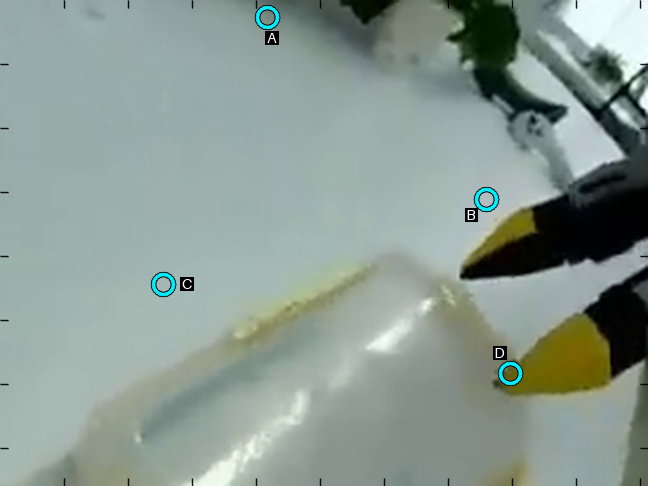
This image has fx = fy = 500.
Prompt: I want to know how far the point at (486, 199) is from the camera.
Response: Roughly 51 cm.

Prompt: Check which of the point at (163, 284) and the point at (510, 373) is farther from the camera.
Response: The point at (163, 284).

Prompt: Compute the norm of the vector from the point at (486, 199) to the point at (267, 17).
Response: Roughly 30 cm.

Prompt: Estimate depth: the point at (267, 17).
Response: Roughly 53 cm.

